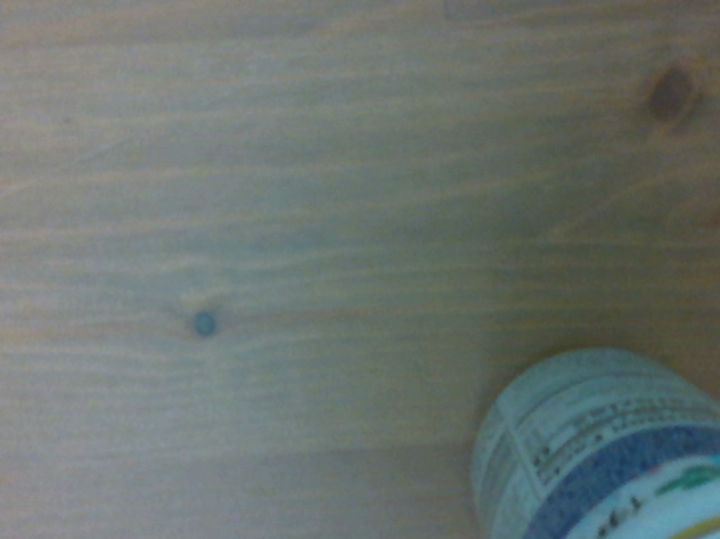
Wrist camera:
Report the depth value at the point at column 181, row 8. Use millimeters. about 253 mm
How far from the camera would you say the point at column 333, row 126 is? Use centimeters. about 25.4 cm
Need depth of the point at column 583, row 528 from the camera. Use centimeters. about 14.2 cm
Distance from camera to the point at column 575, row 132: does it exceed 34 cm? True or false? false
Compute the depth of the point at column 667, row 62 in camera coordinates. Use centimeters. about 25.2 cm
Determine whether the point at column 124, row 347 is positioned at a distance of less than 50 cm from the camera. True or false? true
